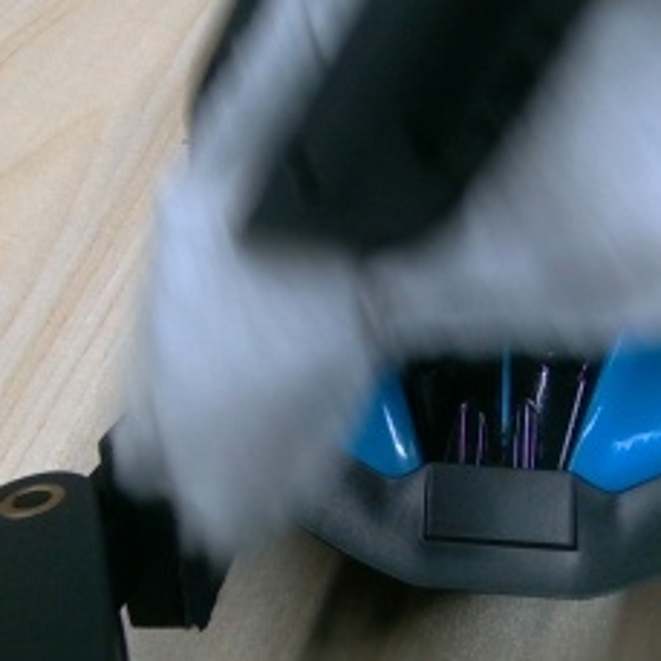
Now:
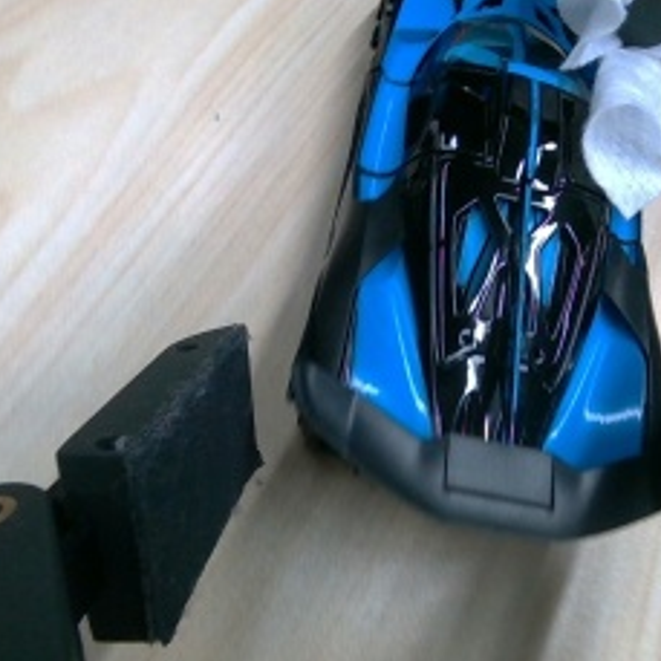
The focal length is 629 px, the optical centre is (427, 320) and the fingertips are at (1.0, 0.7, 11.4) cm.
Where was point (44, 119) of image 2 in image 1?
[12, 183]
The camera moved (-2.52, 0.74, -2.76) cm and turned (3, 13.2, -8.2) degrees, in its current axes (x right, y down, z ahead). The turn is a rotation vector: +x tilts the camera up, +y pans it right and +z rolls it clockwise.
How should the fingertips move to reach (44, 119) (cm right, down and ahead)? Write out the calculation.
Same point in image 1: (12, 183)
Lens distortion: small
With the camera's turn undone = (12, 183) rotated by (-3, -13.2, 8.2) degrees = (-200, 112)
Shift in x = -200 - 44 = -244 px
Pixels from centre = -200 - 427 = -627 px
Depth = (focal length * move right - pixels from centre * move ahead) / shift = (629 * (-2.52) - (-627) * (-2.76)) / (-244) = (-1585.08 - 1730.52) / (-244) = -3315.6 / (-244) = 13.6 cm
Right of the camera = (x - centre x) * depth / focal length = (44 - 427) * 13.6 / 629 = -8.3 cm
Down from the camera = (y - centre y) * depth / focal length = (119 - 320) * 13.6 / 629 = -4.3 cm
From the fingertips = (right, down, depth) - fingertips = (-8.3, -4.3, 13.6) - (1.0, 0.7, 11.4) = (-9.3, -5.0, 2.2) cm
Is that point where the fingertips would close? no
